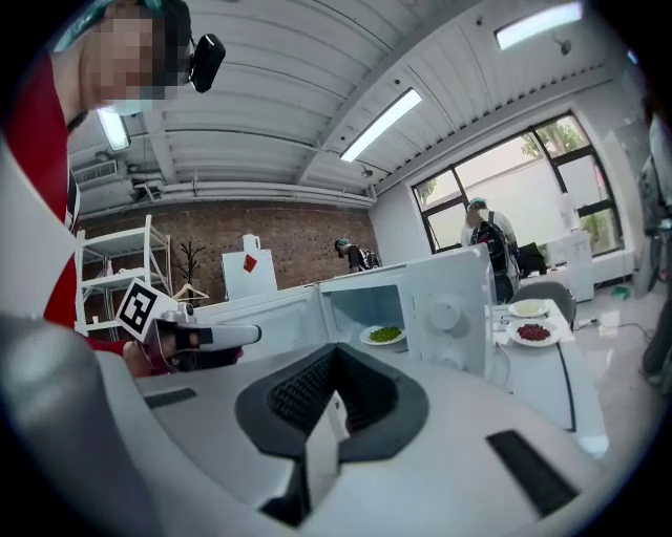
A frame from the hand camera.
Q: camera to the point at x=455, y=227 distance pls
In feet, please. Format: JSON
A: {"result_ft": 8.0}
Q: Please identify which of the point at x=466, y=156 and the point at x=328, y=131 is nearest the camera. Format: JSON
A: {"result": "point at x=328, y=131"}
Q: What's the range from the camera to the point at x=456, y=222 in feet? Format: JSON
A: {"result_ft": 7.9}
Q: Is the camera closer to the point at x=298, y=197 than to the point at x=398, y=224? Format: JSON
A: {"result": true}
Q: How far back from the lens is the point at x=418, y=159 in feet? Format: JSON
A: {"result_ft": 7.9}
Q: How distant is the point at x=455, y=227 from the point at x=298, y=197 in feet? Format: JSON
A: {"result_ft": 9.1}
Q: Between the point at x=456, y=222 and the point at x=328, y=131, how far is it in feet? Format: JSON
A: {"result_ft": 8.3}
Q: Could you work out the distance between the point at x=398, y=224 and the point at x=418, y=159 in feet? Format: JSON
A: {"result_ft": 4.3}
